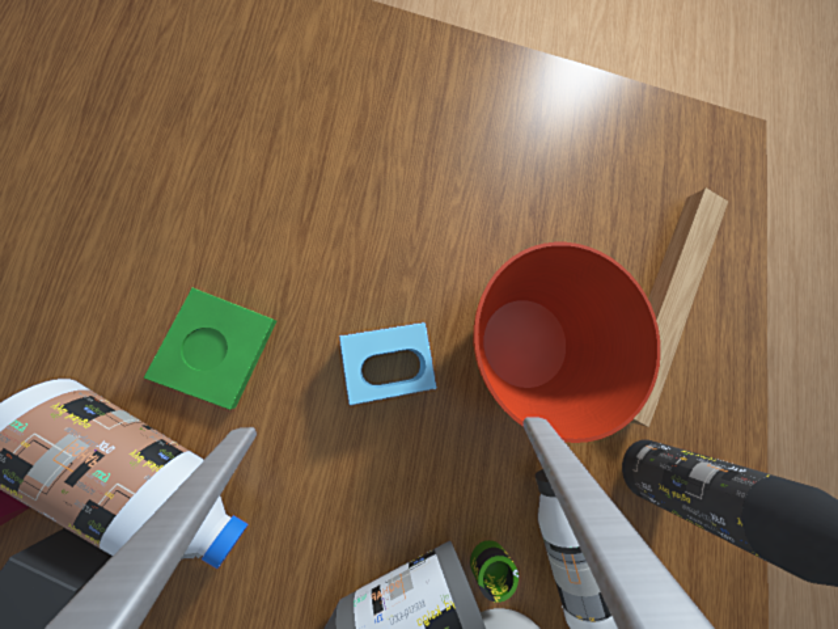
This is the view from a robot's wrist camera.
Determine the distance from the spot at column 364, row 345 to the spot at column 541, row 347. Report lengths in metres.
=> approx. 0.181m
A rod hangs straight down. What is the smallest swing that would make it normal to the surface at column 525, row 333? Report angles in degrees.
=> approx. 0°
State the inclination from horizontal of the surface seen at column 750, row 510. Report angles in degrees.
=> approx. 90°
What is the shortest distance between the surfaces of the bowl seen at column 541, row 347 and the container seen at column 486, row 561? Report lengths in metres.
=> approx. 0.120m
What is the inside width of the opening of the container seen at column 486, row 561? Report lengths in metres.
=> approx. 0.028m
